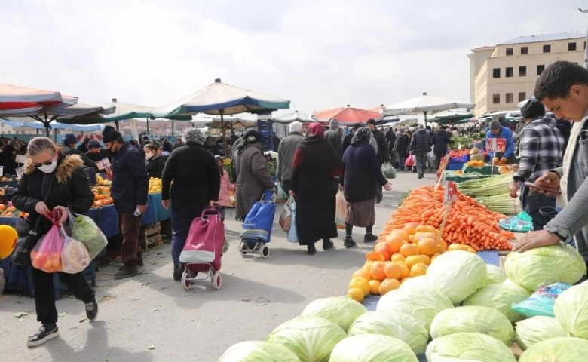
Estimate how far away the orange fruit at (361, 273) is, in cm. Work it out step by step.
Endpoints: (352, 274), (372, 277)
Actual size: about 14.5 cm
Size in the image = sqrt((372 - 352)^2 + (277 - 274)^2) = 20 px
Focal length: about 470 px
Distance from the camera = focal length * actual size / size in the image = 470 * 14.5 / 20 = 340.8 cm
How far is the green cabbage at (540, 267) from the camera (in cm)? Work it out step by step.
Endpoints: (505, 274), (584, 261)
Actual size: about 36.1 cm
Size in the image = sqrt((584 - 505)^2 + (274 - 261)^2) = 80 px
Distance from the camera = focal length * actual size / size in the image = 470 * 36.1 / 80 = 212.1 cm
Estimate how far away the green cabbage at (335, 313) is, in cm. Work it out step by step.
Endpoints: (300, 314), (367, 310)
Actual size: about 30.7 cm
Size in the image = sqrt((367 - 300)^2 + (314 - 310)^2) = 67 px
Distance from the camera = focal length * actual size / size in the image = 470 * 30.7 / 67 = 215.4 cm
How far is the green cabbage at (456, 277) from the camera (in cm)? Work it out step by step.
Endpoints: (440, 291), (477, 254)
Actual size: about 26.1 cm
Size in the image = sqrt((477 - 440)^2 + (291 - 254)^2) = 52 px
Distance from the camera = focal length * actual size / size in the image = 470 * 26.1 / 52 = 235.9 cm
